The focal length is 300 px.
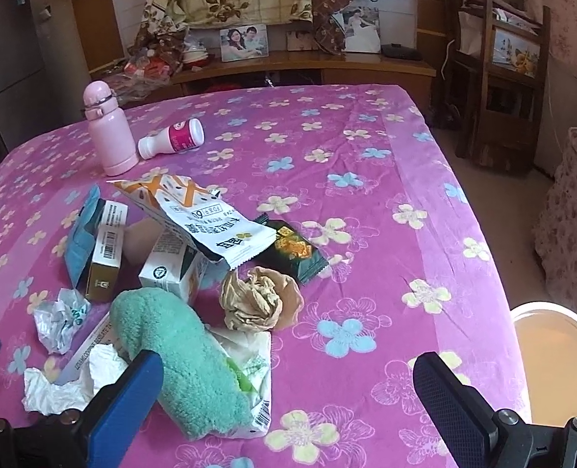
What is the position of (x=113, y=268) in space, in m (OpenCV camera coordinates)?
(-0.152, 0.027, 0.230)

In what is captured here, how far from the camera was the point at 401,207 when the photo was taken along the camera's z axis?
1.049ft

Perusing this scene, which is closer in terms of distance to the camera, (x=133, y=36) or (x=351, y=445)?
(x=351, y=445)

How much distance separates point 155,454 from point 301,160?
14.77 inches

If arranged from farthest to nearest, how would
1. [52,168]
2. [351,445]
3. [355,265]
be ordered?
[52,168] > [355,265] > [351,445]

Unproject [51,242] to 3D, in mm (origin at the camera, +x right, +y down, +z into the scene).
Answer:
(-341, 3, 337)

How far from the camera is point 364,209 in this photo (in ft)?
1.05

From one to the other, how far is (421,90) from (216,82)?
3.366 ft

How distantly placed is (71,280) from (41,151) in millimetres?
780

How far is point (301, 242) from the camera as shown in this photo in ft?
0.85

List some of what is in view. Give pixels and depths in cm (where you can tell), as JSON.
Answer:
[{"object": "green cloth", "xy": [183, 359], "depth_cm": 15.1}, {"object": "pink bottle", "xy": [110, 134], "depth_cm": 40.1}, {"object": "round white-rimmed container", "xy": [565, 359]}, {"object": "small white bottle", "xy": [173, 139], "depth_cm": 44.6}, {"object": "snack bag", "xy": [193, 222], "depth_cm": 20.4}]

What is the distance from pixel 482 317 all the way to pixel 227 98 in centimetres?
71.0

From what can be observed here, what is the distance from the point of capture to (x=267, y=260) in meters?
0.26

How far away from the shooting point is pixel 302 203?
1.097ft

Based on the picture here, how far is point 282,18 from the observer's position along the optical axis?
1.26 m

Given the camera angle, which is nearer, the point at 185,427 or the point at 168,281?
the point at 185,427

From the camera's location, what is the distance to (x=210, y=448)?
15.4 cm

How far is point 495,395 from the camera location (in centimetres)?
15.8
